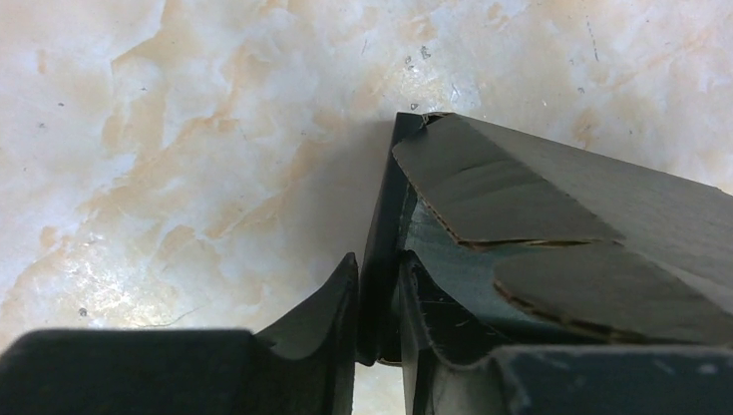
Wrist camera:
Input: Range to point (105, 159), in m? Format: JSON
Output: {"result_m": 0.135}
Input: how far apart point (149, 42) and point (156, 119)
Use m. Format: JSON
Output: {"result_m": 0.023}
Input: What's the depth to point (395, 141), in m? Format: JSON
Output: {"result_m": 0.148}
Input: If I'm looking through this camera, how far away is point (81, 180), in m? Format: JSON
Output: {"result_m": 0.134}
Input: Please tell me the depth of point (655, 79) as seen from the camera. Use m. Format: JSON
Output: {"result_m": 0.174}
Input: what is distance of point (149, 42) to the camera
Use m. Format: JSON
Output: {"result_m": 0.132}
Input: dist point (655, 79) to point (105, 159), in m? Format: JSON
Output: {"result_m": 0.209}
